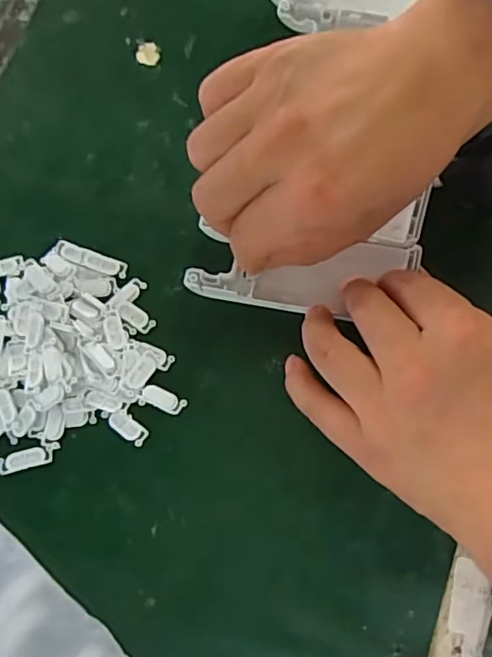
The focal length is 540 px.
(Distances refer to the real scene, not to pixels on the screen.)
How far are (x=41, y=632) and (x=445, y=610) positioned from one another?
6.24 inches

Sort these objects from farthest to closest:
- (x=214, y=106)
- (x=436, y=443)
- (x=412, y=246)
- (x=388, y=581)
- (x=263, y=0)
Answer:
(x=263, y=0), (x=412, y=246), (x=214, y=106), (x=388, y=581), (x=436, y=443)

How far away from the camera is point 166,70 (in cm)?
32.5

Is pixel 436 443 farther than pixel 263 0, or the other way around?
pixel 263 0

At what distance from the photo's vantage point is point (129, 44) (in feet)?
1.088

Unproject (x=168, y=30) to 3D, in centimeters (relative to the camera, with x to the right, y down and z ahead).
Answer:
(-3.8, -15.8, 33.2)

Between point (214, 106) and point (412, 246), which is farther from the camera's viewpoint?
point (412, 246)

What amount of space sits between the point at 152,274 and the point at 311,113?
11.6 centimetres

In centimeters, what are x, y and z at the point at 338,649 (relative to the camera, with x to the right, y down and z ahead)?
(3.7, 12.9, 19.9)

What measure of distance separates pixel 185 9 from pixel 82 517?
27.4cm

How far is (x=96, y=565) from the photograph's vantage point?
0.724ft

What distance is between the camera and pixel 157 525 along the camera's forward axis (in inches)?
9.00

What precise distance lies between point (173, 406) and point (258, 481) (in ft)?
0.168

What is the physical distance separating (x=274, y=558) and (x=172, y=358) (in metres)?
0.101

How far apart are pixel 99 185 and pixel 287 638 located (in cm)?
23.4

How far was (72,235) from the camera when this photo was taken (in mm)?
291

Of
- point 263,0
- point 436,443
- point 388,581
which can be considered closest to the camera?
point 436,443

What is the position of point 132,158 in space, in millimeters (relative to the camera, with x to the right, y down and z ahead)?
(-55, -83, 305)

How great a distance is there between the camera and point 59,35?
343 millimetres

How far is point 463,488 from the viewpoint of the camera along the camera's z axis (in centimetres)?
18.2

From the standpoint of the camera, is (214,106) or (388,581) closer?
(388,581)

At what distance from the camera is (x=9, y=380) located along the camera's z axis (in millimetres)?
258

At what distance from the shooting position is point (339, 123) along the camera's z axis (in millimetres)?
196
